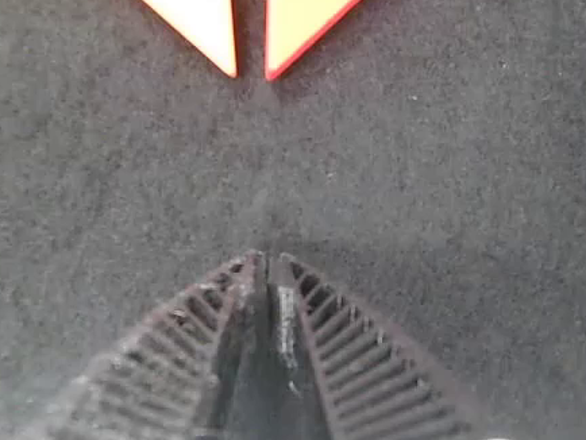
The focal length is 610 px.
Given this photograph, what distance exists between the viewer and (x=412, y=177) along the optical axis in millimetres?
134

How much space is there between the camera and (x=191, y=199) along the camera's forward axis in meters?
0.130

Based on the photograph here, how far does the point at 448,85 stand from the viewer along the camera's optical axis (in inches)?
5.28

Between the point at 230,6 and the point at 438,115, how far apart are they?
51 mm

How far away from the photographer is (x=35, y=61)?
4.98 inches

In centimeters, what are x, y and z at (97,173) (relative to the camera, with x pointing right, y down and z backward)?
(-4.1, -1.0, -12.9)

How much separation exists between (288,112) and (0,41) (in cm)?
6.1

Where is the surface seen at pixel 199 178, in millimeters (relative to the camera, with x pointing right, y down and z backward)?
(-20, -9, -130)

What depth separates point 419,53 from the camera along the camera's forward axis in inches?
5.25

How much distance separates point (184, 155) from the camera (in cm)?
13.0

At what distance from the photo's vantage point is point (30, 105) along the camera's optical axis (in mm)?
127

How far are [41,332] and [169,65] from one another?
0.062 metres

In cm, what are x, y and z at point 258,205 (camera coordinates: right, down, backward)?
(-0.7, -0.3, -13.0)

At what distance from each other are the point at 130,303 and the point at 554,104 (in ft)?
0.334

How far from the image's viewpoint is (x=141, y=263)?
130 millimetres

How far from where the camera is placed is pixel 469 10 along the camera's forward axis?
13.3 cm

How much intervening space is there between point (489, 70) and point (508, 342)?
6.0cm
